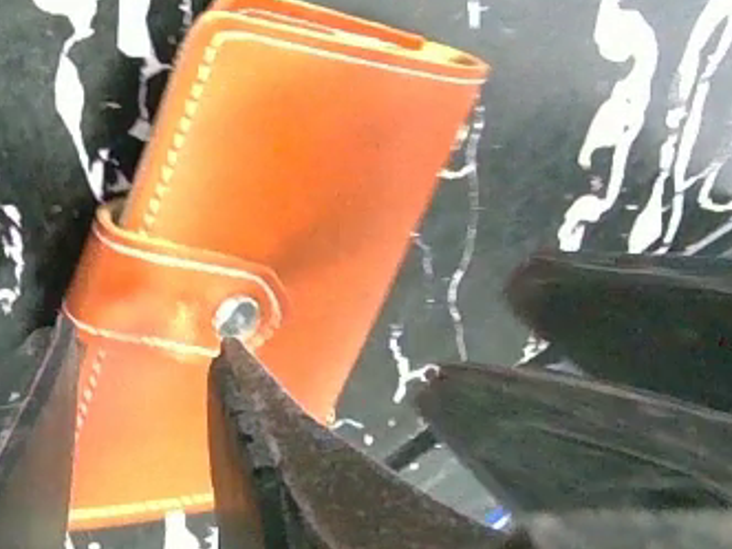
What is the depth value of the spot at (457,16)? Answer: 20.8cm
Of the spot at (622,219) and the spot at (265,497), is the latter farther from the camera? Write 1 for yes and 0 for no. Answer: 0
What's the camera depth reading for the spot at (109,113)? Answer: 15.7cm
